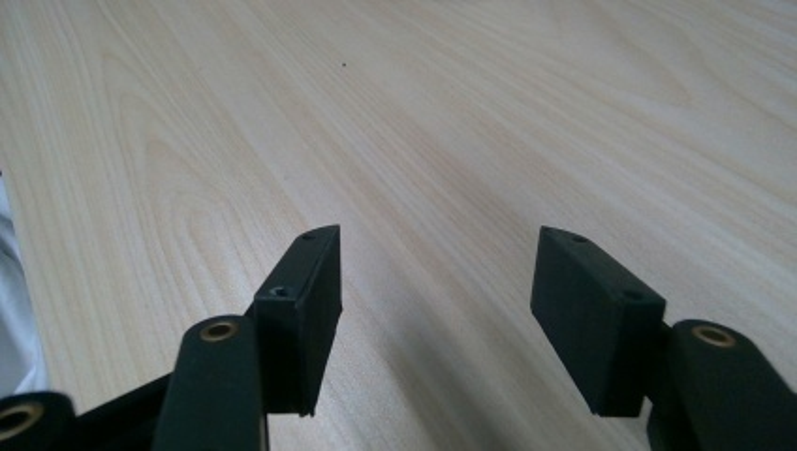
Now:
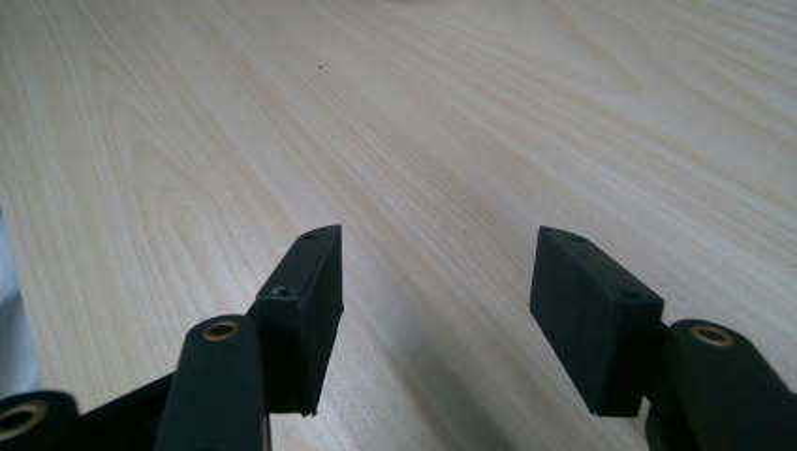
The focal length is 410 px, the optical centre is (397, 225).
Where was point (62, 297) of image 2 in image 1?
[73, 305]
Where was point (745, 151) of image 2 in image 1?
out of view
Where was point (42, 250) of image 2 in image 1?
[51, 253]
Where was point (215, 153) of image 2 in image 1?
[232, 155]
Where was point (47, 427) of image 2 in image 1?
on the gripper
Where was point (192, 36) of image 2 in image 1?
[207, 27]
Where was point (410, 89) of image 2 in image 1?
[441, 92]
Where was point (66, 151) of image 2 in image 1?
[76, 146]
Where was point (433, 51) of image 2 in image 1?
[465, 52]
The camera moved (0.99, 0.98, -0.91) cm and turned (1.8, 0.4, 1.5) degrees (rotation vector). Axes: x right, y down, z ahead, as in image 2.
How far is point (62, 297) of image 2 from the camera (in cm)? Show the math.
In image 1: (73, 305)
Lens distortion: small
With the camera's turn undone = (73, 305) rotated by (-1.8, -0.4, -1.5) degrees = (68, 328)
Disparity in y = 328 - 297 = 31 px
Pixels from centre = 328 - 225 = 103 px
Depth = (focal length × move down - pixels from centre × move ahead) / disparity = (410 × 0.98 - 103 × (-0.91)) / 31 = (401.8 - (-93.73)) / 31 = 495.53 / 31 = 16.0 cm
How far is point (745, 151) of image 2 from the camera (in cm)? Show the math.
In image 1: out of view, so can't triangulate
Depth ≈ 13.5 cm
